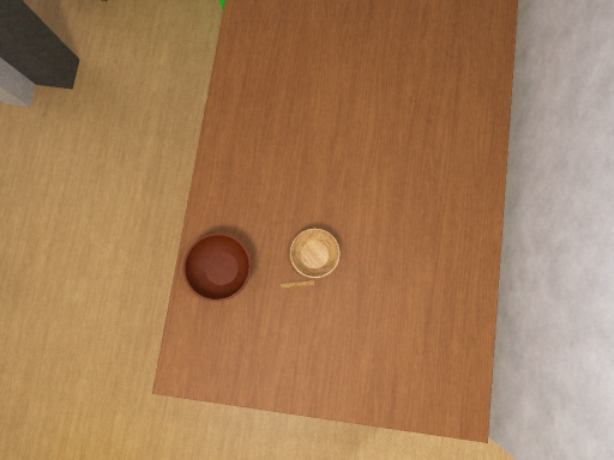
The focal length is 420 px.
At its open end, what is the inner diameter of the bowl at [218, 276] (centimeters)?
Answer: 14.5 cm
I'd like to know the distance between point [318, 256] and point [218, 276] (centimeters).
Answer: 24.0 cm
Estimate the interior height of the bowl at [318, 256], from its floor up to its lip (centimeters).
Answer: 3.6 cm
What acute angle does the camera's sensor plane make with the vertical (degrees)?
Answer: 81°
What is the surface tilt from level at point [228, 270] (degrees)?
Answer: 0°
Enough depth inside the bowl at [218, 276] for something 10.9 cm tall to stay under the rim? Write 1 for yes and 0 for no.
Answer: 0
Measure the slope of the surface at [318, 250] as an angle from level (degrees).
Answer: 0°
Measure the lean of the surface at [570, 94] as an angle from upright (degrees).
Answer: 0°
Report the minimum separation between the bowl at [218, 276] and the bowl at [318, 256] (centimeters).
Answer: 8.9 cm
